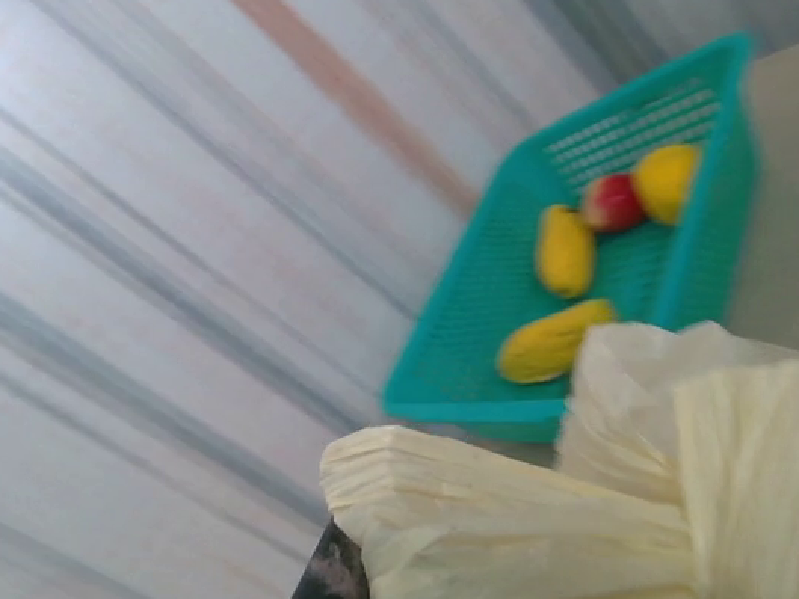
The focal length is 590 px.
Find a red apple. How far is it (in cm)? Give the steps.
Position in the image: (609, 210)
Opposite edges: (599, 179), (619, 231)
Size in the image = sqrt((619 - 599)^2 + (231 - 179)^2) = 56 px
True size ≈ 5.4 cm
Depth = focal length * true size / size in the image = 590 * 5.4 / 56 = 56.9 cm
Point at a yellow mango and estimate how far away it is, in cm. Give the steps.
Position in the image: (539, 350)
Opposite edges: (547, 317), (569, 370)
Size in the image = sqrt((569 - 547)^2 + (370 - 317)^2) = 57 px
True size ≈ 4.8 cm
Depth = focal length * true size / size in the image = 590 * 4.8 / 57 = 49.7 cm
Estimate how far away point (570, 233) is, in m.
0.57
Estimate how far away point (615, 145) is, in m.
0.57
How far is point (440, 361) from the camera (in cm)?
55.0
